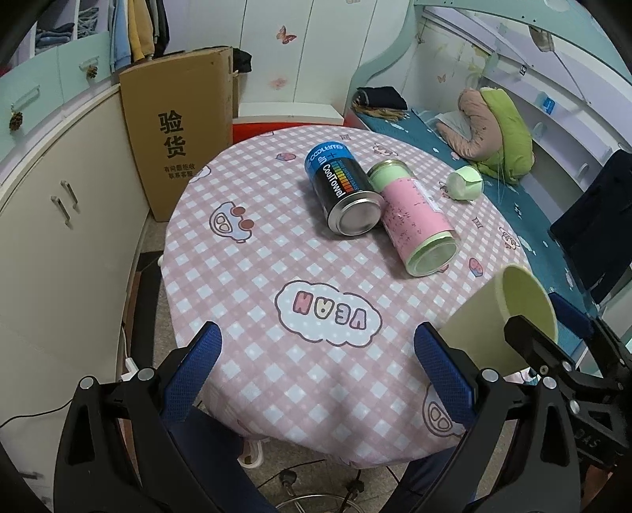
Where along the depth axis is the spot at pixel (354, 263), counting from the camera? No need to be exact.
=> 26 cm
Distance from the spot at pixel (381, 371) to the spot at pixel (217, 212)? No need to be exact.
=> 25 cm
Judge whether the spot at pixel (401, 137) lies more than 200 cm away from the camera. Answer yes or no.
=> no
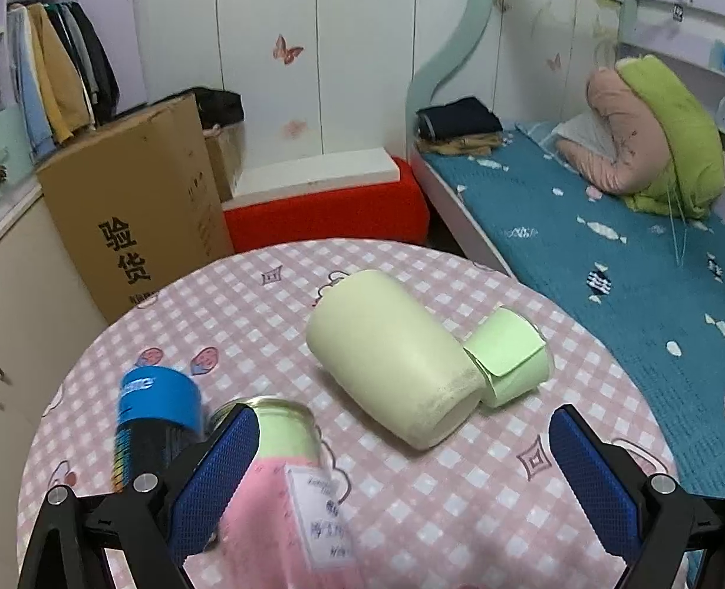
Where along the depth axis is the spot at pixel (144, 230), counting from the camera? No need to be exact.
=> 88 cm
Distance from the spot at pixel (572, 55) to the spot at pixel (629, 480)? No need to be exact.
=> 200 cm
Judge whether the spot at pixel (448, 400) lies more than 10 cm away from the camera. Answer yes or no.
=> yes
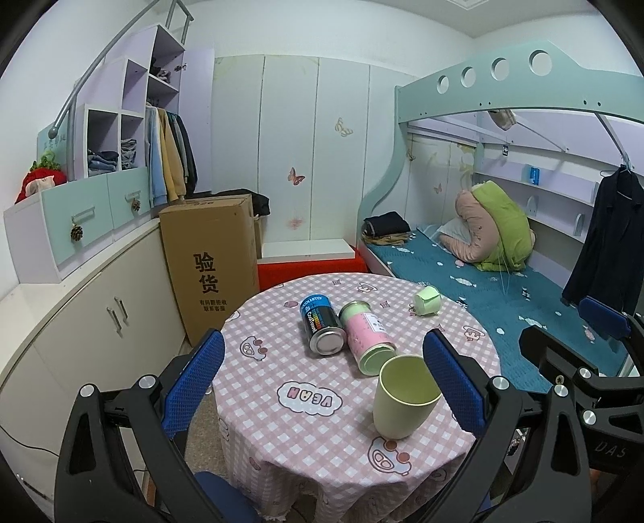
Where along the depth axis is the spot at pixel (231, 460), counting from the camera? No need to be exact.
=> 30 cm
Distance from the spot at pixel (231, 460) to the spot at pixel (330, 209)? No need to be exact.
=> 177 cm
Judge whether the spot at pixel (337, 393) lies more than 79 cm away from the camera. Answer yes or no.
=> no
